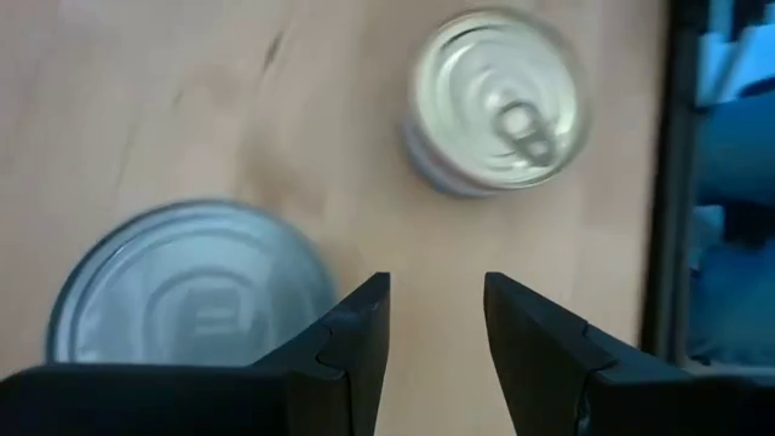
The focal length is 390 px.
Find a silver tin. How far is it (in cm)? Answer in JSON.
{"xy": [497, 122], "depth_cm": 17.2}
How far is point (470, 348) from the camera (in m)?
0.199
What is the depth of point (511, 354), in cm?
8.3
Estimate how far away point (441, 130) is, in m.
0.166
